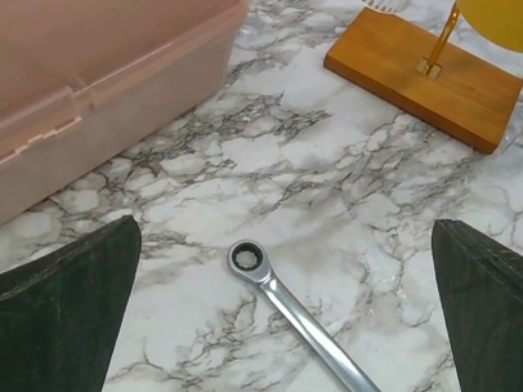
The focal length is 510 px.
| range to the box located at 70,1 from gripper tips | 24.5 cm |
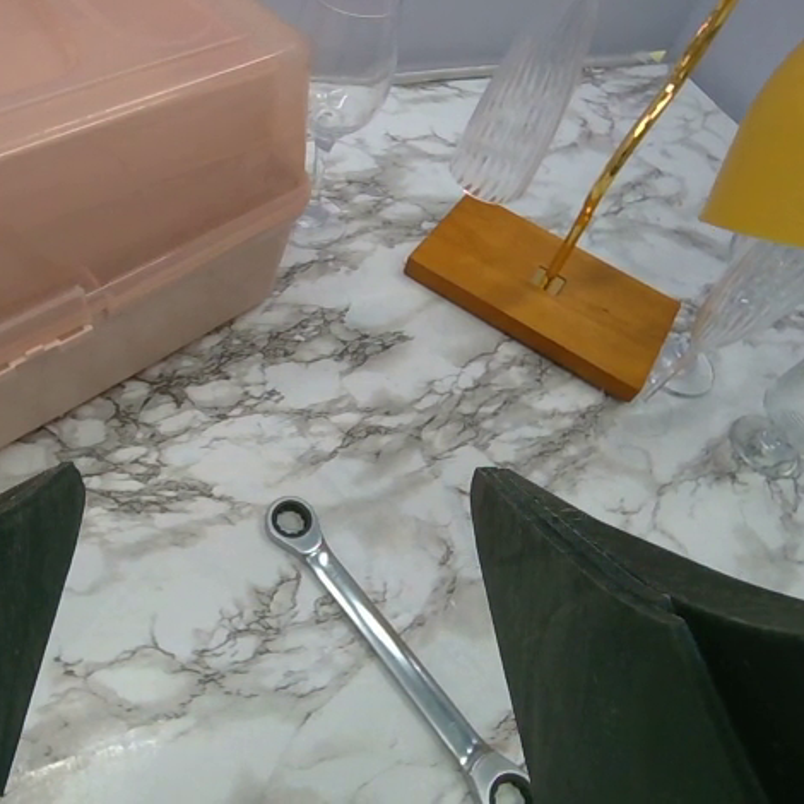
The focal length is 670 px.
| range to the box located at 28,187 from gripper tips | 22.9 cm |
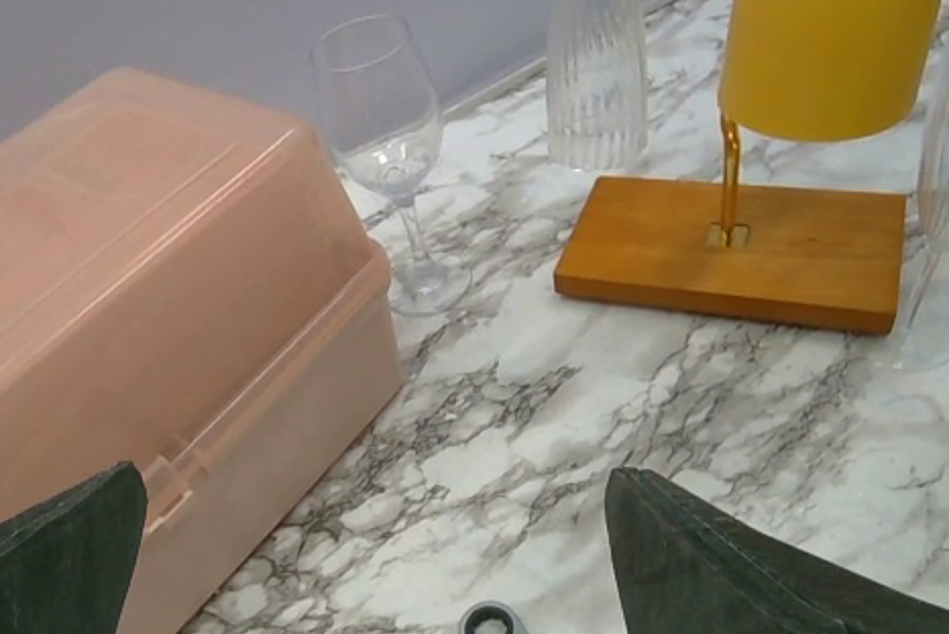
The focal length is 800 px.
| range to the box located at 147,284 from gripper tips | 25.4 cm |
